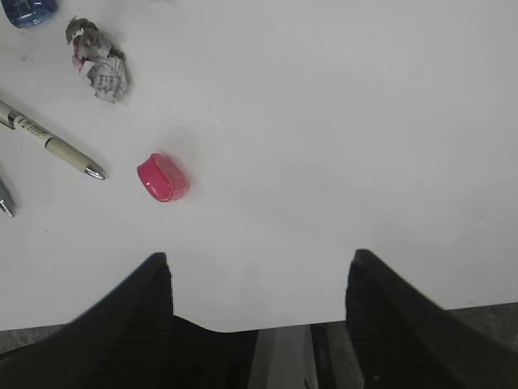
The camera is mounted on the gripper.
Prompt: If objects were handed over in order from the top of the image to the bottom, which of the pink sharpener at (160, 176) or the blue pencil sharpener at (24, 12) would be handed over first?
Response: the blue pencil sharpener

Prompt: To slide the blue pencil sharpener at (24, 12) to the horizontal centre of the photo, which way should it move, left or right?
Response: right

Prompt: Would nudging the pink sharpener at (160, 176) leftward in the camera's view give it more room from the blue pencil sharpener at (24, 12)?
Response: no

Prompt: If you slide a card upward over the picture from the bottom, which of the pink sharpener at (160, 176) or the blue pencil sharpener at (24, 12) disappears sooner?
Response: the pink sharpener

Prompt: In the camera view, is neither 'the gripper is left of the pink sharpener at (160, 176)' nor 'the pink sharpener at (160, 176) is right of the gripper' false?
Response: no

